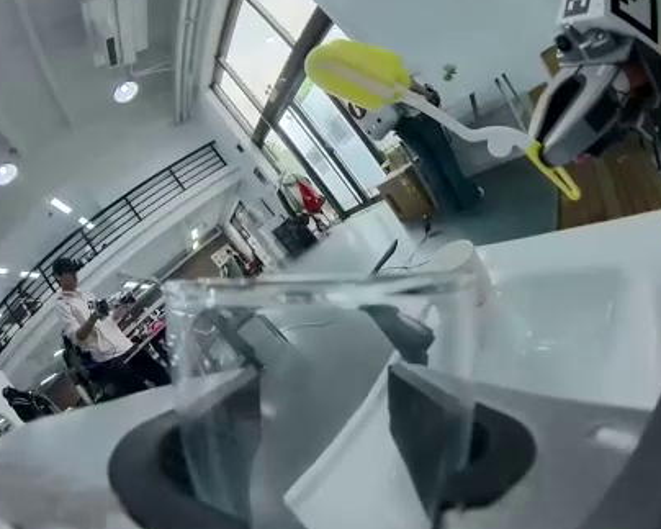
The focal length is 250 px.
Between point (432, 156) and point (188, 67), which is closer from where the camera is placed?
point (432, 156)

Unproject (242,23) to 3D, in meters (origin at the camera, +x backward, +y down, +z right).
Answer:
(-2.815, -3.887, -1.400)

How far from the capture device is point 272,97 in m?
3.536

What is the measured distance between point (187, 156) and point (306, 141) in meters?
3.110

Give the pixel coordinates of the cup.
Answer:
(331,359)

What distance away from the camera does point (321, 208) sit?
4597 millimetres

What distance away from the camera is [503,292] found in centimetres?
38.9

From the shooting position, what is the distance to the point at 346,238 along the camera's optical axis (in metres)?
3.553

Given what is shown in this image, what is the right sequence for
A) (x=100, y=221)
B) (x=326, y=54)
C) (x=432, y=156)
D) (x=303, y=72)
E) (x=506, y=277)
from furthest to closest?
1. (x=100, y=221)
2. (x=303, y=72)
3. (x=432, y=156)
4. (x=506, y=277)
5. (x=326, y=54)

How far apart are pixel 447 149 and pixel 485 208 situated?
1.736ft

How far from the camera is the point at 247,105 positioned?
419.4cm

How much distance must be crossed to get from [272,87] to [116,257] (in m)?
4.500

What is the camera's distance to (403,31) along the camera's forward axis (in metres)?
1.669

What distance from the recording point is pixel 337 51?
0.163m

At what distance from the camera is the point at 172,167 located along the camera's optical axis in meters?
4.804

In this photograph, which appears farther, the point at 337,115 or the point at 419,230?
the point at 337,115

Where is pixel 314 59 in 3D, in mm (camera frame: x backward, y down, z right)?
(-173, -177, -12)

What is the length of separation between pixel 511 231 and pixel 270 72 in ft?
13.424
